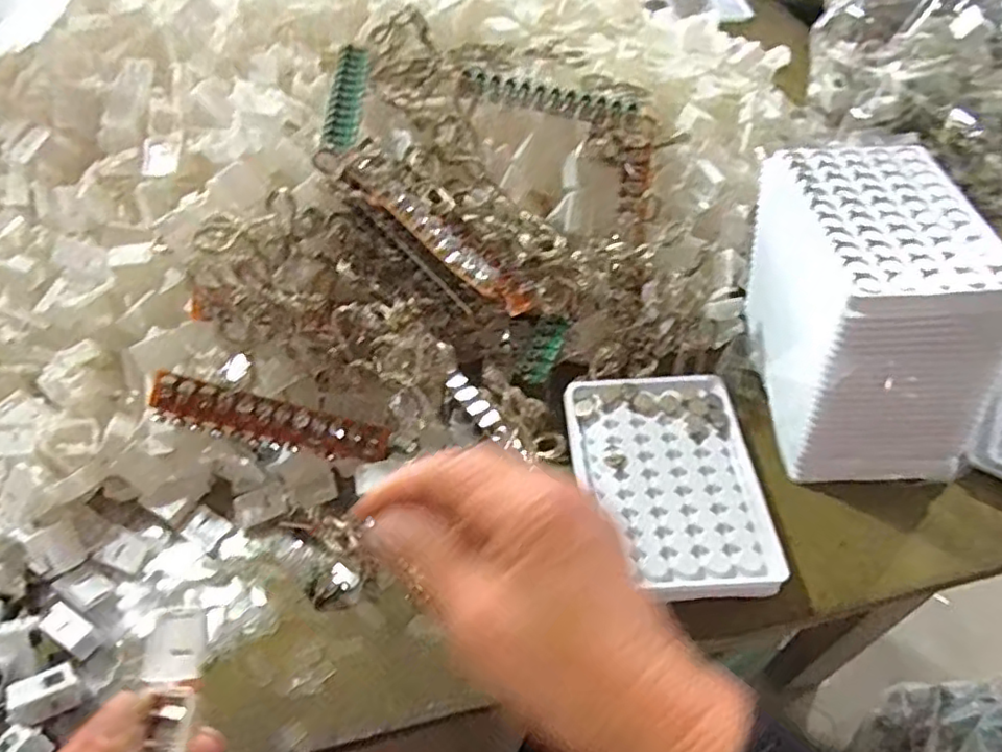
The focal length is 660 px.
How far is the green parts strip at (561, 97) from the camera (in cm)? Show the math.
Opposite edges: (462, 77), (640, 111)
True size ≈ 11.7 cm
Size in the image = √((640 - 462)² + (111 - 77)²) = 181 px
Depth = focal length × true size / size in the image = 660 × 11.7 / 181 = 42.7 cm
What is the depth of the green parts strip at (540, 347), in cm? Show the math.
Opposite edges: (558, 317), (526, 385)
True size ≈ 4.7 cm
Size in the image = √((558 - 526)² + (385 - 317)²) = 75 px
Depth = focal length × true size / size in the image = 660 × 4.7 / 75 = 41.4 cm
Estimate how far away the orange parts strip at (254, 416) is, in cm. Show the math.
Opposite edges: (150, 390), (391, 454)
True size ≈ 13.8 cm
Size in the image = √((391 - 150)² + (454 - 390)²) = 249 px
Depth = focal length × true size / size in the image = 660 × 13.8 / 249 = 36.6 cm
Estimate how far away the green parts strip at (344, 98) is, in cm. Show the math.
Opposite edges: (356, 45), (335, 152)
True size ≈ 7.2 cm
Size in the image = √((356 - 335)² + (152 - 45)²) = 109 px
Depth = focal length × true size / size in the image = 660 × 7.2 / 109 = 43.6 cm
